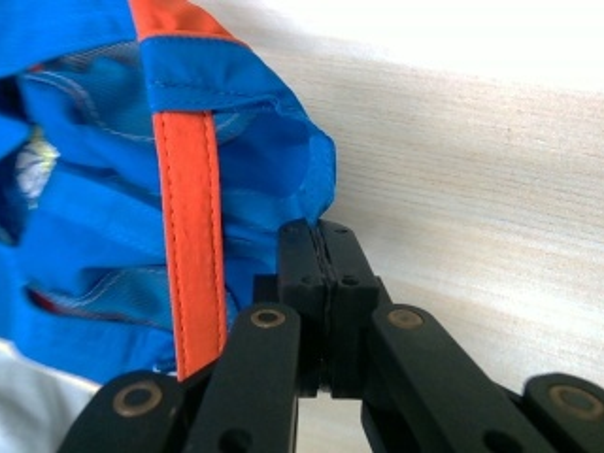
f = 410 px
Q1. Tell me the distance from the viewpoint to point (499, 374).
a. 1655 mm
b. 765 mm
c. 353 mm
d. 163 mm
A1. d

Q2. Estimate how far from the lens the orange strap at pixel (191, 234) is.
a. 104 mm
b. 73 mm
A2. a

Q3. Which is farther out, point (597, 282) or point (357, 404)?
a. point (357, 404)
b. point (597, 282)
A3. a

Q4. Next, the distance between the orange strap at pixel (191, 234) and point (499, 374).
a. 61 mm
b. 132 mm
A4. b

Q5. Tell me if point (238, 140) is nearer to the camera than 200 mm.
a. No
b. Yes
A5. b

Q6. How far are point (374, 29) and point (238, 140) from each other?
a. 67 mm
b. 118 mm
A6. a

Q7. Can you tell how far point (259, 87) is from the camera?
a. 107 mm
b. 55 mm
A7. a

